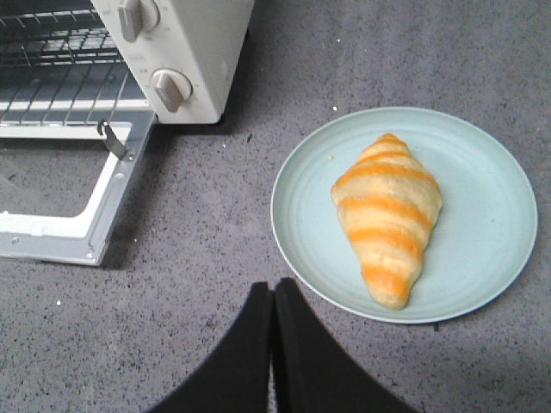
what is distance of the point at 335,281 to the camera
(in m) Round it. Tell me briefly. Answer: Close to 0.33 m.
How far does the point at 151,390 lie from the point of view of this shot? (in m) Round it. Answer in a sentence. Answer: The camera is 0.31 m from the point at 151,390.
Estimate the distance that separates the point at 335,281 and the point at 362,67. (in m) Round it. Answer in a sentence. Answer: My estimate is 0.25 m.
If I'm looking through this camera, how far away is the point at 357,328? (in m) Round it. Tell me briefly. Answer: About 0.31 m from the camera.
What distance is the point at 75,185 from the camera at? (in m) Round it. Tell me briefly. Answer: Maybe 0.44 m.
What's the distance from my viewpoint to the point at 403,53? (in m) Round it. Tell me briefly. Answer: Around 0.46 m.
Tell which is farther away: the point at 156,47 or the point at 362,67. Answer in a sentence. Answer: The point at 362,67 lies farther out.
